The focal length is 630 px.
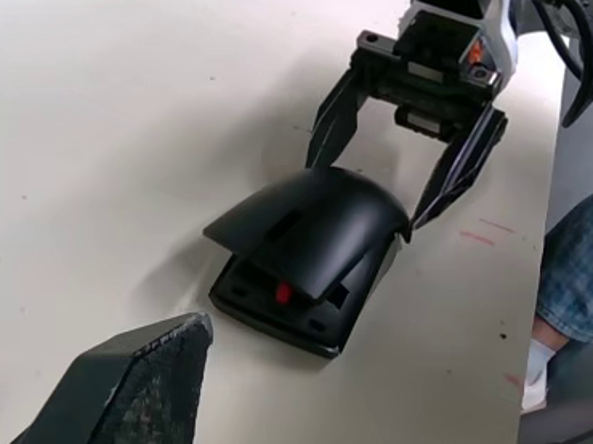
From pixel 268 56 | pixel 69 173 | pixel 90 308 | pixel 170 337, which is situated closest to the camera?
pixel 170 337

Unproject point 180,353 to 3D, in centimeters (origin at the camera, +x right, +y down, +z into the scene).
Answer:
(-1.6, 1.9, 9.1)

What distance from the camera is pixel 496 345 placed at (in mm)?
269

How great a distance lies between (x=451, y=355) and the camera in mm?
259

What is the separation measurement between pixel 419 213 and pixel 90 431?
24.6 cm

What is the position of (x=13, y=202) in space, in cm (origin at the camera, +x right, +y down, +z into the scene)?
(-12.1, -0.7, 28.6)

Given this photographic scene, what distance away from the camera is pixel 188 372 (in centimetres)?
9.5

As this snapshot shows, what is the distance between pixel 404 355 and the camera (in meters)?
0.25

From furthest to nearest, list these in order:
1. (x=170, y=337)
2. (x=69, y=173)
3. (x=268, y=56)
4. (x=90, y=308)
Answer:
(x=268, y=56), (x=69, y=173), (x=90, y=308), (x=170, y=337)

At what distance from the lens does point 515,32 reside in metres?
0.34

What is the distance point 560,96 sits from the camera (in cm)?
53.2

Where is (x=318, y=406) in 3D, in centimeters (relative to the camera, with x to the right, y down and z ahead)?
(0.8, 6.8, 22.6)

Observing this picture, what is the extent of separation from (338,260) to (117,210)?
0.355 feet

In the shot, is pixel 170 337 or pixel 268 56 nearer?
pixel 170 337

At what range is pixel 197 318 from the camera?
0.10 meters

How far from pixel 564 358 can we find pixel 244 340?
852 mm

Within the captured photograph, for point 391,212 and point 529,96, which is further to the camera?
point 529,96

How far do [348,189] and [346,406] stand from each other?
0.10m

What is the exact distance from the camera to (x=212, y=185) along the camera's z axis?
1.062 feet

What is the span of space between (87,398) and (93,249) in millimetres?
212

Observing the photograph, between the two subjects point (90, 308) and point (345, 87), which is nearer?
point (90, 308)

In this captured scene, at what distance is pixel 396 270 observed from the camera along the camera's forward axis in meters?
0.30

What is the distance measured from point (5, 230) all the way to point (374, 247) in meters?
0.15
